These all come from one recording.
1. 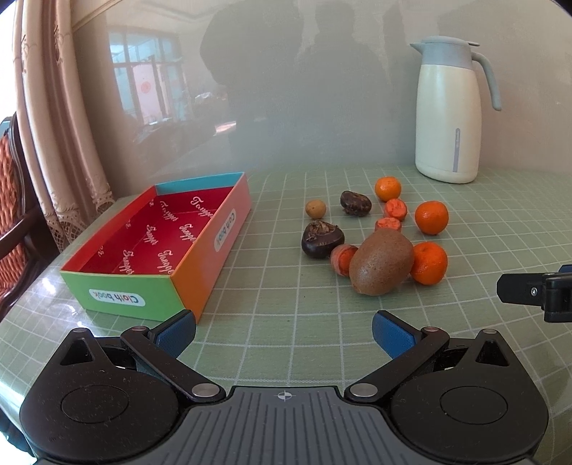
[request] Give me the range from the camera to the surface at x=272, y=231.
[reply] about 35.4 cm
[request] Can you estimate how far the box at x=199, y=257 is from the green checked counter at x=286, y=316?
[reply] about 9.5 cm
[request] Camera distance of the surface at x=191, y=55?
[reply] about 47.1 cm
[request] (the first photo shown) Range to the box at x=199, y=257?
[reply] about 23.9 cm
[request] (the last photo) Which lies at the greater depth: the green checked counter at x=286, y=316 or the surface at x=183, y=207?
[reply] the surface at x=183, y=207
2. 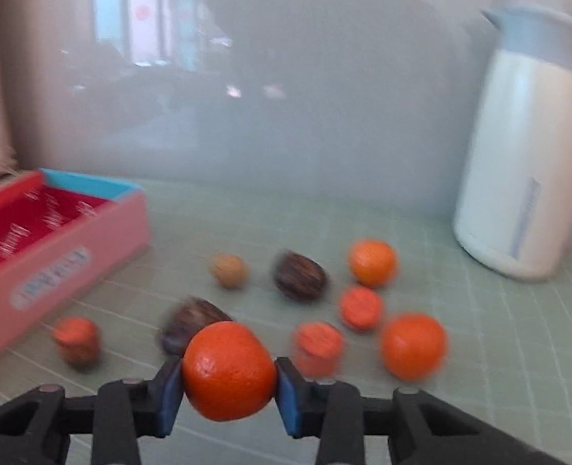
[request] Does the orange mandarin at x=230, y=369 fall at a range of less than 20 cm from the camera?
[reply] yes
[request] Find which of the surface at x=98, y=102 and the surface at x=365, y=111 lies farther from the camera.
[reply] the surface at x=98, y=102
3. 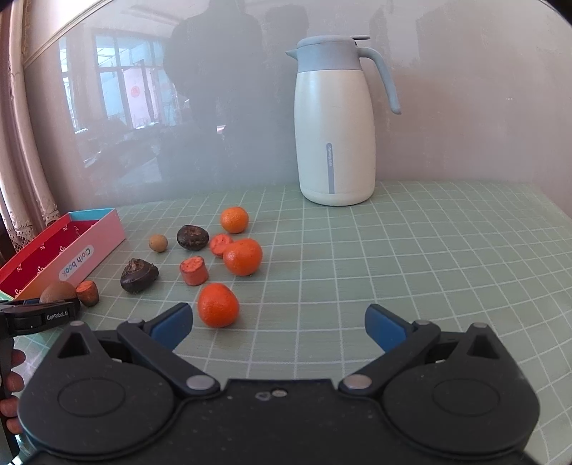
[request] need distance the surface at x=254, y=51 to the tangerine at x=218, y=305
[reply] about 45.9 cm
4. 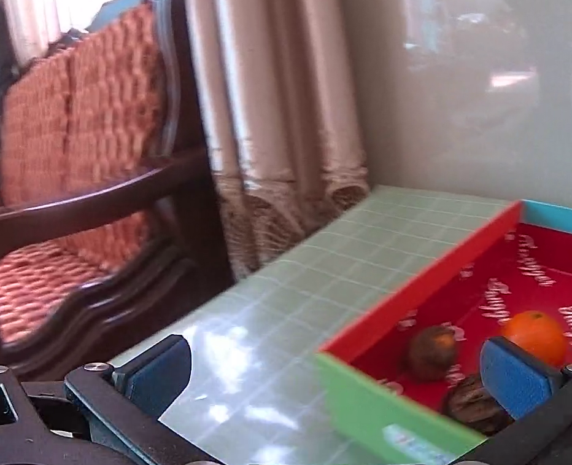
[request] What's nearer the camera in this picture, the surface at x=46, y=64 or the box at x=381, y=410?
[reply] the box at x=381, y=410
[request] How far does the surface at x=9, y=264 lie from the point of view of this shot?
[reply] about 103.1 cm
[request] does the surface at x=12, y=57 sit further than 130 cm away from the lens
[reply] yes
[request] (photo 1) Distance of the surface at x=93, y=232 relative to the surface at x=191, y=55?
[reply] about 42.7 cm
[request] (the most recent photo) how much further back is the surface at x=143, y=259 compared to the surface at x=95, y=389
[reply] about 65.8 cm
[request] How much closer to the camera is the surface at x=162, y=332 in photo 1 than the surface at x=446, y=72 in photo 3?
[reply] 27.6 cm
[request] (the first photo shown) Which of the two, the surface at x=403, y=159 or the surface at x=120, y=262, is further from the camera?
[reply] the surface at x=403, y=159
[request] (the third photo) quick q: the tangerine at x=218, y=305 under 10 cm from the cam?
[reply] no
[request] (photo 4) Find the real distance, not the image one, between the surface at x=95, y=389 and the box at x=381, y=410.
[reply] about 14.7 cm
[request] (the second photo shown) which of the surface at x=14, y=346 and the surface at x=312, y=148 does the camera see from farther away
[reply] the surface at x=312, y=148
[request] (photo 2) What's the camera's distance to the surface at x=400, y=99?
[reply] about 43.5 cm
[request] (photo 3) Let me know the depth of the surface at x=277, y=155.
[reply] about 52.1 cm
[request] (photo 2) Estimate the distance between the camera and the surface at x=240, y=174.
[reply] about 53.3 cm
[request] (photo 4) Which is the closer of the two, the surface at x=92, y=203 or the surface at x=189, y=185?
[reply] the surface at x=92, y=203
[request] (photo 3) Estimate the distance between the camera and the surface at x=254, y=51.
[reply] about 41.2 cm
